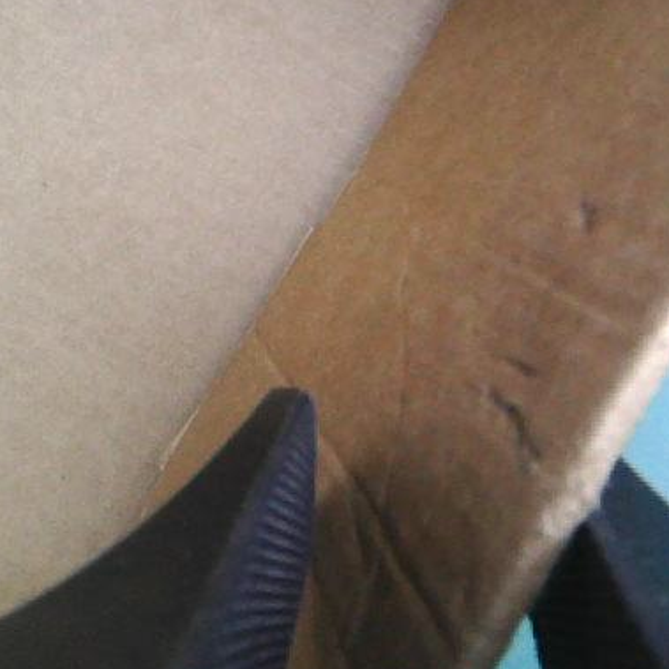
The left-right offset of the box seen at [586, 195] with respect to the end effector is 0.02 m right.
